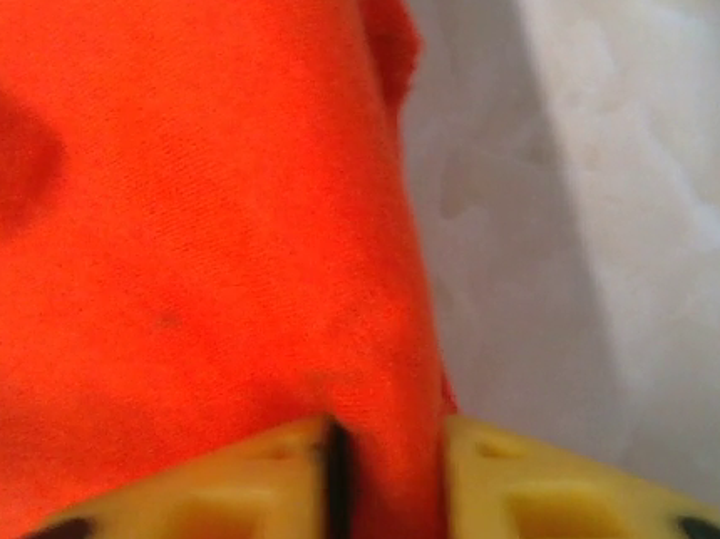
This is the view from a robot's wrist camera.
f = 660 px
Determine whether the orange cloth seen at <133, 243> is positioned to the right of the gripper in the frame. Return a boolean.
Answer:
false
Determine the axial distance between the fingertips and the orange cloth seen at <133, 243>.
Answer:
That'd be 0.027 meters.
